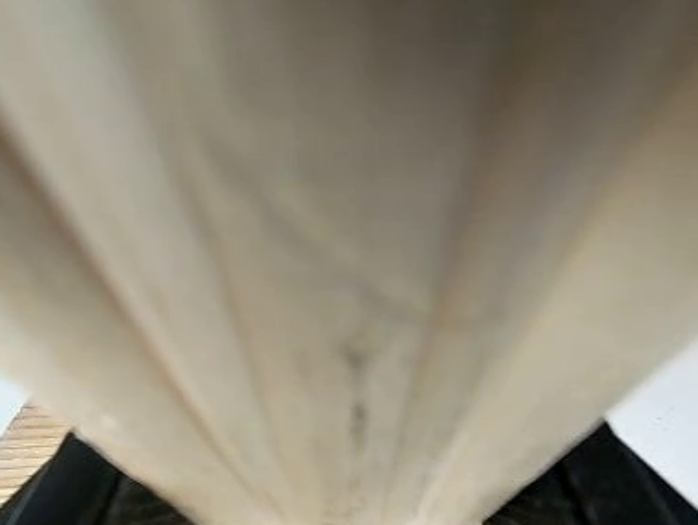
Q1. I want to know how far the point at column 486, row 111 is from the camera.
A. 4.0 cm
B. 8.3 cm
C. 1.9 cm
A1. A

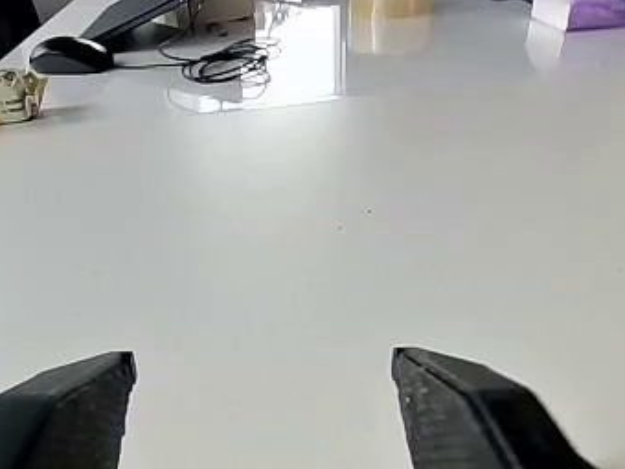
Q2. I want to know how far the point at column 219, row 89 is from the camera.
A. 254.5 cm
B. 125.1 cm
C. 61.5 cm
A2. C

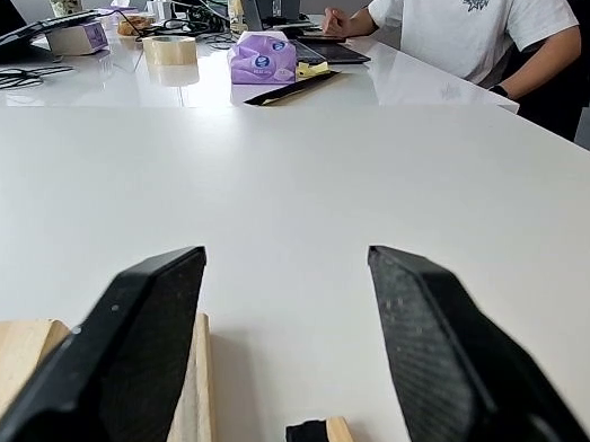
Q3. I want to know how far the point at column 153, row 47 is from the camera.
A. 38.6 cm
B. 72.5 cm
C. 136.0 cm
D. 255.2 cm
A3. B

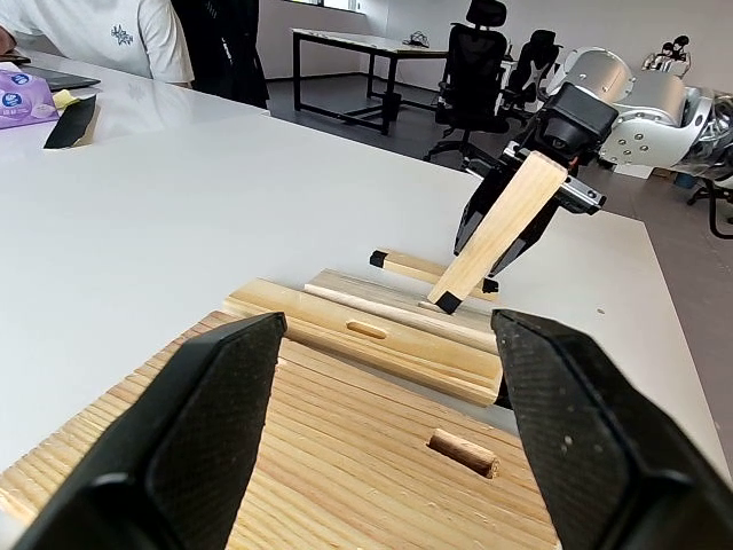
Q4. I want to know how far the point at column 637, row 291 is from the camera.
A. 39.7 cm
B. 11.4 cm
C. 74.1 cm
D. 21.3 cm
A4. A

